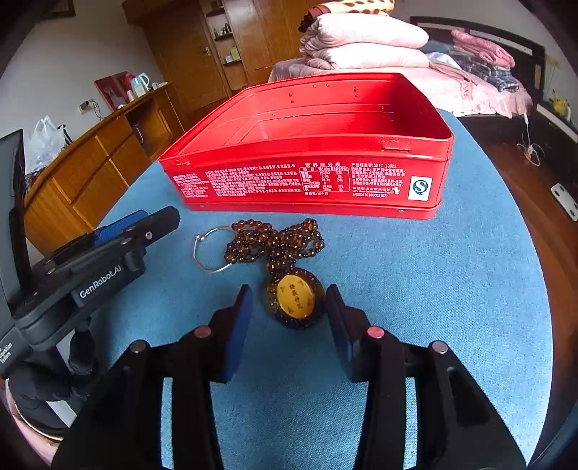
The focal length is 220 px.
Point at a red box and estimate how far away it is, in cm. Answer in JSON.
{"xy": [352, 144], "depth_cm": 12.1}
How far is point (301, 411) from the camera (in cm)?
8.9
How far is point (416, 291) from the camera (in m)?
0.12
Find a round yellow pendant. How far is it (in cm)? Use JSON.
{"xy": [296, 297], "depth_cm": 12.0}
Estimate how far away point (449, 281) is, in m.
0.11
